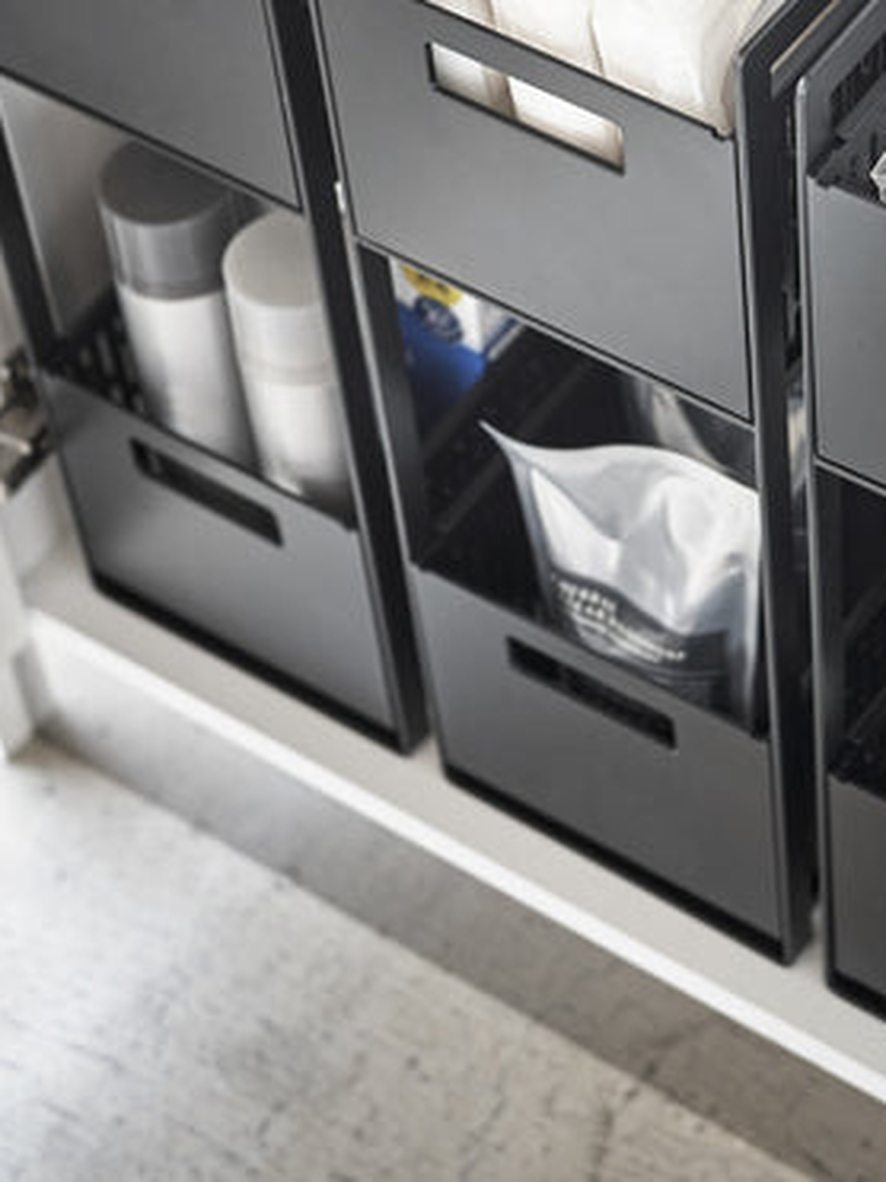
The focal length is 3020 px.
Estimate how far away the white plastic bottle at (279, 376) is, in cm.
140.6
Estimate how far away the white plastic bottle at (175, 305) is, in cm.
143.3
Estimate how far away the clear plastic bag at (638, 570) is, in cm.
132.4
